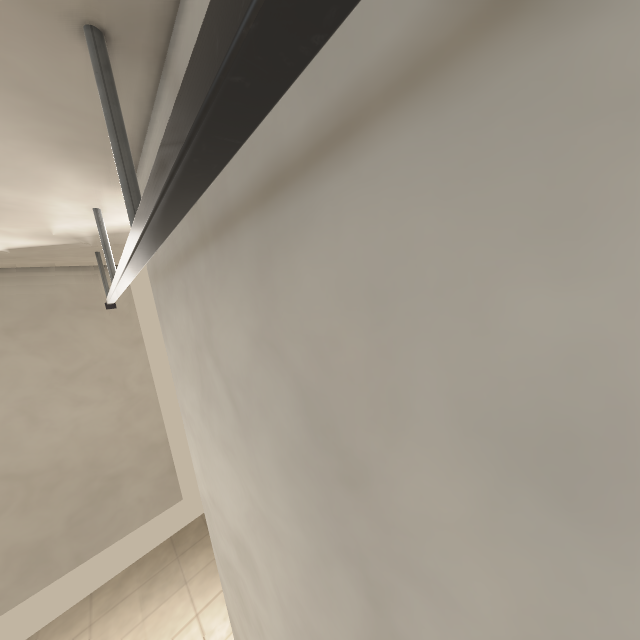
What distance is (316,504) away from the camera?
438mm

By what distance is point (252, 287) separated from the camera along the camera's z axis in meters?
0.453

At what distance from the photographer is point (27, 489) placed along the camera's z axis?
6.751ft

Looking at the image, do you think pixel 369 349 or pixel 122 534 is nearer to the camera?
pixel 369 349

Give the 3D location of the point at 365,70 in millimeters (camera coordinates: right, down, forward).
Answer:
(43, -235, 221)

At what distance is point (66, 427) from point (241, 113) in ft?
10.885

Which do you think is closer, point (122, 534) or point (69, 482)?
point (69, 482)

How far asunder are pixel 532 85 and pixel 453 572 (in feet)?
1.442

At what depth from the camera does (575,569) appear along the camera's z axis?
181 mm

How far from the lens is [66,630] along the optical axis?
5.906 ft

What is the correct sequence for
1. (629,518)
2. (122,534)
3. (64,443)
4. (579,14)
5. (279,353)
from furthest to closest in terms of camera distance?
(122,534), (64,443), (279,353), (629,518), (579,14)

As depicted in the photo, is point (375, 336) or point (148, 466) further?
point (148, 466)

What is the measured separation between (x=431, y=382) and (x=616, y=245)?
0.156 m

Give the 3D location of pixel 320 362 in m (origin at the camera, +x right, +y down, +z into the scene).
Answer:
(0.001, 0.063, 0.351)

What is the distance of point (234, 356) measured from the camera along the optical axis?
584 millimetres

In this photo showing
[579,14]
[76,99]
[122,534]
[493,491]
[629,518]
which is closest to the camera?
[579,14]

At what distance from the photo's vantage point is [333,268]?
29.7 centimetres

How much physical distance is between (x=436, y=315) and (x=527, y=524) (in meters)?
0.190

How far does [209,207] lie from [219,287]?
0.582 feet

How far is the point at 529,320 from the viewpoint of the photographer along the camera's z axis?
0.172 metres

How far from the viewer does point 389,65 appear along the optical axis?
8.11 inches

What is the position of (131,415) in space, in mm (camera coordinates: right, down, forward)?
(-2046, 1037, 2550)

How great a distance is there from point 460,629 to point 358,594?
19.7 centimetres
